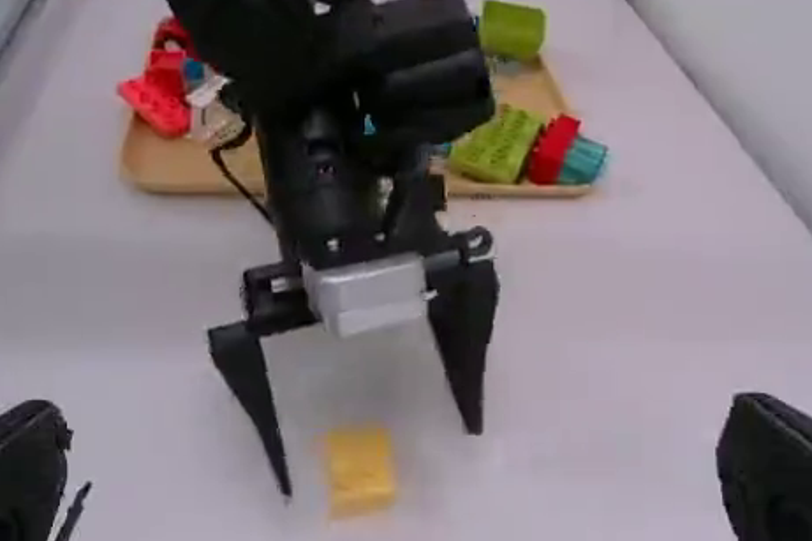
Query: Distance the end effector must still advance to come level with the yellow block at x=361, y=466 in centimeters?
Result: 18.2 centimetres.
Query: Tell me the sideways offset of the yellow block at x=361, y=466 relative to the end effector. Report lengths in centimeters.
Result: 1.7 centimetres left.
